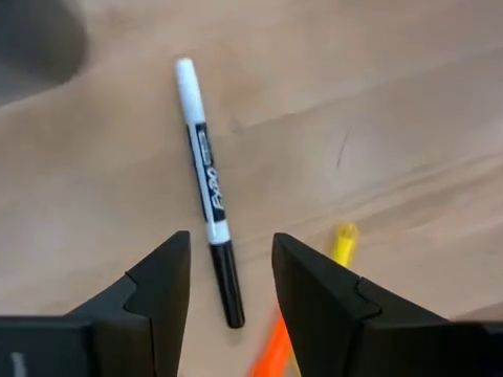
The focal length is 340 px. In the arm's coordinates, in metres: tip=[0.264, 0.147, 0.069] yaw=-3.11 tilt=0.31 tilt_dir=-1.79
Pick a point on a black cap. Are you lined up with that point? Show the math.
Black cap: at (227, 285)
Where the gripper would land: (217, 223)
Offset right in the picture ≈ 0.005 m
Offset up in the picture ≈ -0.033 m
Picture right, in the arm's axes = (cos(yaw), sin(yaw)) = (cos(-3.11), sin(-3.11)) = (-1.000, -0.032)
Picture up, in the arm's axes = (-sin(yaw), cos(yaw)) = (0.032, -1.000)
Move = offset right × picture right + offset up × picture up = 0.005 × (-1.000, -0.032) + (-0.033) × (0.032, -1.000) = (-0.006, 0.033) m
Goal = tip + move = (0.264, 0.147) + (-0.006, 0.033) = (0.258, 0.180) m
Length of the move = √((-0.006)² + 0.033²) = 0.034 m
Lined up (within 0.02 m)? 0.034 ≥ 0.02, so no
